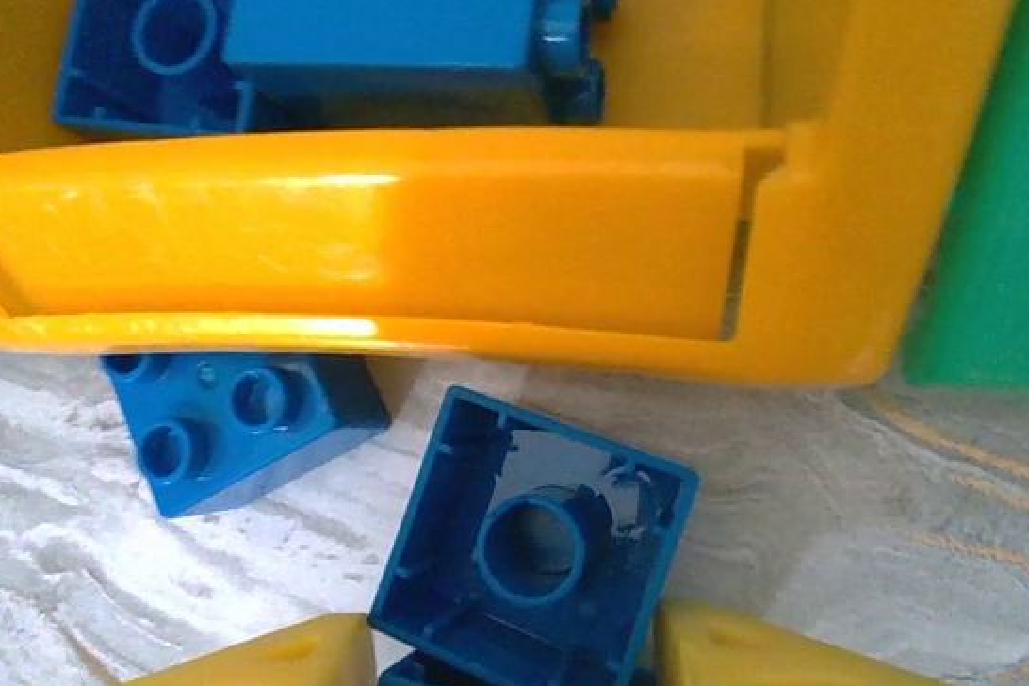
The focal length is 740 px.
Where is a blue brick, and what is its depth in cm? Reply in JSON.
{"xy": [539, 534], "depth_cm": 9.9}
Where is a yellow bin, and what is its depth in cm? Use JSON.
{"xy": [735, 232], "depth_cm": 6.6}
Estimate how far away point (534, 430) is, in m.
0.102
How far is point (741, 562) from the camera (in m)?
0.102
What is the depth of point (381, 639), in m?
0.115
